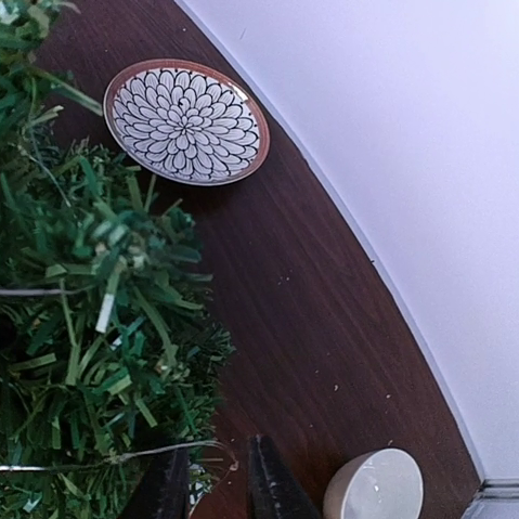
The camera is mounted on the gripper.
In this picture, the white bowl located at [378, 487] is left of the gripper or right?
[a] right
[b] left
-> [a]
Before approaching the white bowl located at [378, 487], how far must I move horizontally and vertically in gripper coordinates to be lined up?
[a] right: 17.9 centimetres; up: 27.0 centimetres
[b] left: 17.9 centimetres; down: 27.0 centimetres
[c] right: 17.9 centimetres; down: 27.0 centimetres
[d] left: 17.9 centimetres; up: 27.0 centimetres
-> [c]
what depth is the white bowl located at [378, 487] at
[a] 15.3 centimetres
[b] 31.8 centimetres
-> [b]
